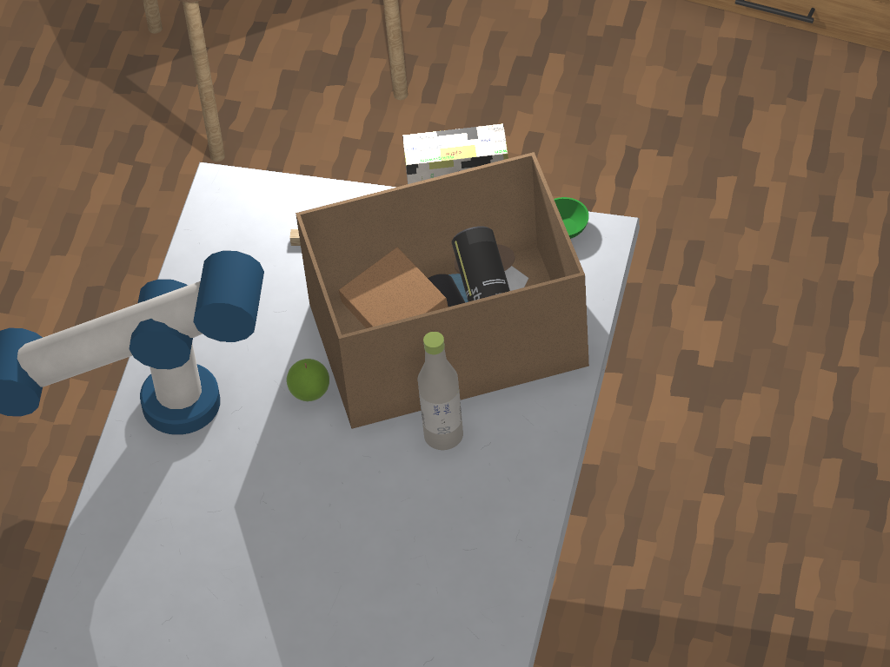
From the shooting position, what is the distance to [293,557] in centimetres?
465.4

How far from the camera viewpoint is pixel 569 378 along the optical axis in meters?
4.832

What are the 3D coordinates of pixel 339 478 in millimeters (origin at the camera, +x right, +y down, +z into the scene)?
(-159, 220, 4739)

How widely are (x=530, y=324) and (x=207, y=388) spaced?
51.2 cm

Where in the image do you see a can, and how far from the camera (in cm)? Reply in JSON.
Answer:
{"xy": [480, 263], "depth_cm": 476.4}

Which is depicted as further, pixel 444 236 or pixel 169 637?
pixel 444 236

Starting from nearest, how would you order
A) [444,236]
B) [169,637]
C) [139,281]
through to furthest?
[169,637] < [444,236] < [139,281]

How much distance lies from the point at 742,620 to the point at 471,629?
89.5 cm

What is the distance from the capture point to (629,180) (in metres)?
5.956

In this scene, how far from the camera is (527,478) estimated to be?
4718 mm

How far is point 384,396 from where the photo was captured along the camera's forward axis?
187.38 inches

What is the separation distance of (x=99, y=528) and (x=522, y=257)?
812mm

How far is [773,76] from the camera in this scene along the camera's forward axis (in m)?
6.100

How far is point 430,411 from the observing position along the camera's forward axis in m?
4.690

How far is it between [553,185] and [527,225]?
1.017 meters

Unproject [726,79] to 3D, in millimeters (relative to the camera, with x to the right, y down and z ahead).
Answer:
(546, -494, 6104)

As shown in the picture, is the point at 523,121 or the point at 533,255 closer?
the point at 533,255

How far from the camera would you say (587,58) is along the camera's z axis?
6.162 metres
